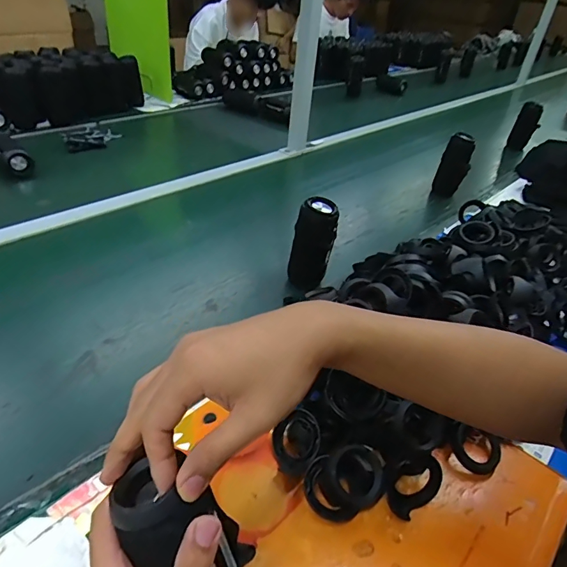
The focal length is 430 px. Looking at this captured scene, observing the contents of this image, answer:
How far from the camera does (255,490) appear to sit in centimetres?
44.5

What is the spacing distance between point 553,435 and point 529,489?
15.6cm

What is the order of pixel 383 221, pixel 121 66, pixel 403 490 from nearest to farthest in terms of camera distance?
pixel 403 490 < pixel 383 221 < pixel 121 66

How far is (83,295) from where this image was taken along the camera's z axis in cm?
74.4

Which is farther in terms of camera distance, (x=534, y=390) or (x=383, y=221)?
(x=383, y=221)

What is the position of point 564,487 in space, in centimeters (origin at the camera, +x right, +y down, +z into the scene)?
(31.1, 22.6, 47.5)

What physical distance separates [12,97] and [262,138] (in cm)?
73.1

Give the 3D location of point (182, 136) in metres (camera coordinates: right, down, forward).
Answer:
(-0.369, -0.536, 1.562)

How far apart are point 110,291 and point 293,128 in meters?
0.79

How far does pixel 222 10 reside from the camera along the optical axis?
217.0cm

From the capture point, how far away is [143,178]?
5.258ft

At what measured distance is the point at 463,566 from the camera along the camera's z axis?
1.335 feet

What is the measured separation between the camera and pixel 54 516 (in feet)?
1.34

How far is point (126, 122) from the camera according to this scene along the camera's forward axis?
145.9cm

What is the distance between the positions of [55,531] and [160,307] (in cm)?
33.4

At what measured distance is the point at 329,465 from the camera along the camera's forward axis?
438 mm

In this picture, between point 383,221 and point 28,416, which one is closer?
point 28,416

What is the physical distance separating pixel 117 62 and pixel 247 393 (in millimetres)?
1481

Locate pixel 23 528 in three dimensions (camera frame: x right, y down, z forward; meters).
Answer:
(-0.241, 0.227, 0.397)

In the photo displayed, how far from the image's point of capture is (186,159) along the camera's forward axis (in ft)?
5.26

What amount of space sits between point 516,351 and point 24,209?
3.151ft

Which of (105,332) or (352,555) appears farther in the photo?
(105,332)

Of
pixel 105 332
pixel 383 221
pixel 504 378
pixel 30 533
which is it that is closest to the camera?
pixel 504 378
